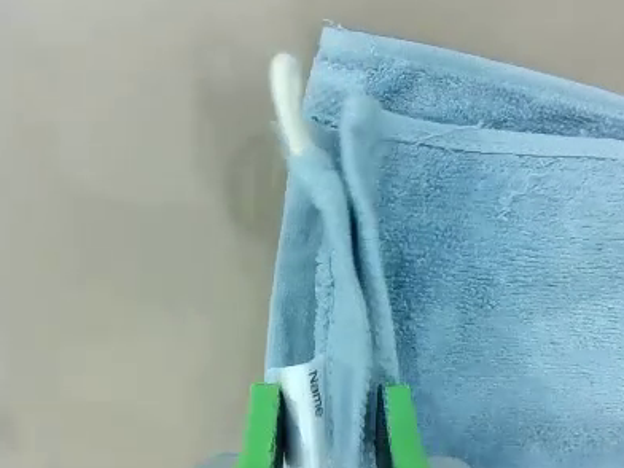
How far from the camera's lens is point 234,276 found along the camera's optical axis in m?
0.207

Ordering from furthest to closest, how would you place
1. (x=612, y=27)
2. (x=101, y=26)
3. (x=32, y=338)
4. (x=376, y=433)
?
(x=32, y=338)
(x=101, y=26)
(x=612, y=27)
(x=376, y=433)

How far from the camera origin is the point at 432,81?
6.92 inches

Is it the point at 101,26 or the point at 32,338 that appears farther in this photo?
the point at 32,338

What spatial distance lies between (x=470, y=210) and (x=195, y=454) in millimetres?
154

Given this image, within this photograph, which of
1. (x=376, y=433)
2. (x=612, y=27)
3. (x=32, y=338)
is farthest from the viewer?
(x=32, y=338)

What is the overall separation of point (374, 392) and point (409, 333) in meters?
0.035

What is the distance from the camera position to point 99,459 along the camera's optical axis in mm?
244

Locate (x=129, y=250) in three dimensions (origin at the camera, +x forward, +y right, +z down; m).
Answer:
(0.212, -0.069, 0.006)

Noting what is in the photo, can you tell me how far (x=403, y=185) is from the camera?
0.575ft

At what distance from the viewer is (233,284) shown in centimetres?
20.8

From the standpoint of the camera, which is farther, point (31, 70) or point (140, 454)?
point (140, 454)

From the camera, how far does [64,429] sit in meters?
0.243

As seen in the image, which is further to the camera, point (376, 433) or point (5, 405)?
point (5, 405)

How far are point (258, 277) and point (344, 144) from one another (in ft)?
0.203

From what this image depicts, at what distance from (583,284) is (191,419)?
0.161 metres

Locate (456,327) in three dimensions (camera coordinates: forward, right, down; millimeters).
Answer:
(178, 46, 29)

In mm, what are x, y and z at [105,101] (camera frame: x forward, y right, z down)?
(198, -75, -49)

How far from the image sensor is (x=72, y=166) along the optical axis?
0.207 metres

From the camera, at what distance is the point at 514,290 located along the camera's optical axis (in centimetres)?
17.4

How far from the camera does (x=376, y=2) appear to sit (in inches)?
6.90

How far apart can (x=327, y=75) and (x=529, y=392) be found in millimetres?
124

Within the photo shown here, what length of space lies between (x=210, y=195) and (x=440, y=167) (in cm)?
8.0
